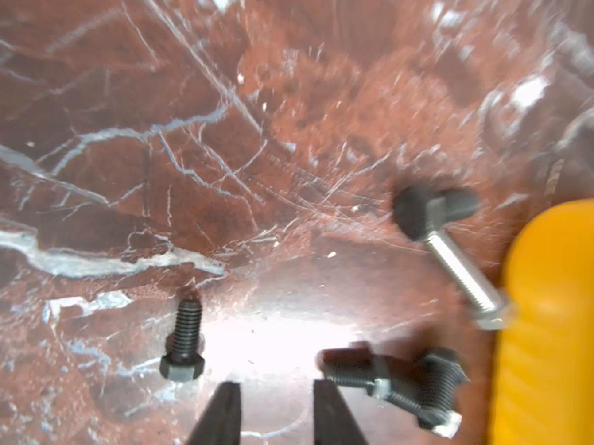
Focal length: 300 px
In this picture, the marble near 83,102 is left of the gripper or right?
Left

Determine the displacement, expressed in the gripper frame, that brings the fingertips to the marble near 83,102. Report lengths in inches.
3.2 inches left, 3.0 inches up and 2.8 inches forward

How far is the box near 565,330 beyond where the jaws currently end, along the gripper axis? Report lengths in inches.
1.6 inches

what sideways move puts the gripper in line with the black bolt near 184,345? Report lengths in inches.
1.7 inches left

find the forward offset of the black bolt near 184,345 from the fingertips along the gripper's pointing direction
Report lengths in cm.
3.7 centimetres

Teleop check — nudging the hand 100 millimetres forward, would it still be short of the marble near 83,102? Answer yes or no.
No

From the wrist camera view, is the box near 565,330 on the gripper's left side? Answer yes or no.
No

